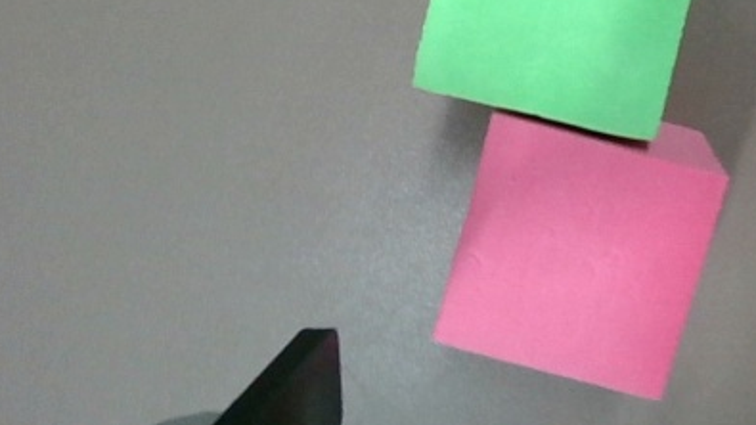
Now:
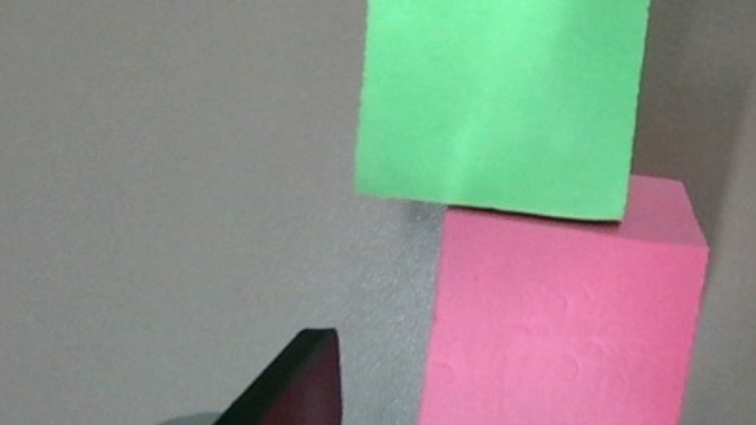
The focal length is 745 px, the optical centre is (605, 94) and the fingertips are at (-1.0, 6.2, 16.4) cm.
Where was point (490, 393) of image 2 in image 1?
[511, 287]
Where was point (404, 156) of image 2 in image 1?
[462, 57]
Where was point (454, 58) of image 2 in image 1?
out of view
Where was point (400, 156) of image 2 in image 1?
[459, 57]
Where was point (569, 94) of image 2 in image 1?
[620, 19]
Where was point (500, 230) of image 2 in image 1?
[541, 137]
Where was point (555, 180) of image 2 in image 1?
[597, 97]
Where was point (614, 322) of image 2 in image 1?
[633, 234]
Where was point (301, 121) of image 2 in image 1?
[355, 29]
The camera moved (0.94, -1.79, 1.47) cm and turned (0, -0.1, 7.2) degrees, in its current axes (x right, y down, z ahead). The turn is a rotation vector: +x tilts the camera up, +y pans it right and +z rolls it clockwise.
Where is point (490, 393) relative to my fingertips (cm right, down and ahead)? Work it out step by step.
Same point in image 1: (511, 287)
Lens distortion: small
Corrected for the turn = (511, 287) rotated by (0, 0.1, -7.2) degrees = (537, 297)
Parallax in y = 297 - 393 = -96 px
Pixels from centre = 297 - 94 = 203 px
Depth = (focal length · move down - pixels from centre · move ahead) / parallax = (745 · (-1.79) - 203 · 1.47) / (-96) = (-1333.55 - 298.41) / (-96) = -1631.96 / (-96) = 17.0 cm
Right of the camera = (x - centre x) · depth / focal length = (490 - 605) · 17.0 / 745 = -2.6 cm
Down from the camera = (y - centre y) · depth / focal length = (393 - 94) · 17.0 / 745 = 6.8 cm
Offset = (right, down, depth) - fingertips = (-2.6, 6.8, 17.0) - (-1.0, 6.2, 16.4) = (-1.6, 0.6, 0.6) cm
Would closing now pinch that exact spot? maybe
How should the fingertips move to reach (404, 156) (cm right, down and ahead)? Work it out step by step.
Same point in image 1: (462, 57)
Lens distortion: small
Corrected for the turn = (462, 57) rotated by (0, 0.1, -7.2) degrees = (460, 75)
Parallax in y = 75 - 156 = -81 px
Pixels from centre = 75 - 94 = -19 px
Depth = (focal length · move down - pixels from centre · move ahead) / parallax = (745 · (-1.79) - (-19) · 1.47) / (-81) = (-1333.55 - (-27.93)) / (-81) = -1305.62 / (-81) = 16.1 cm
Right of the camera = (x - centre x) · depth / focal length = (404 - 605) · 16.1 / 745 = -4.3 cm
Down from the camera = (y - centre y) · depth / focal length = (156 - 94) · 16.1 / 745 = 1.3 cm
Offset = (right, down, depth) - fingertips = (-4.3, 1.3, 16.1) - (-1.0, 6.2, 16.4) = (-3.3, -4.9, -0.3) cm
Would closing now pinch that exact spot? no
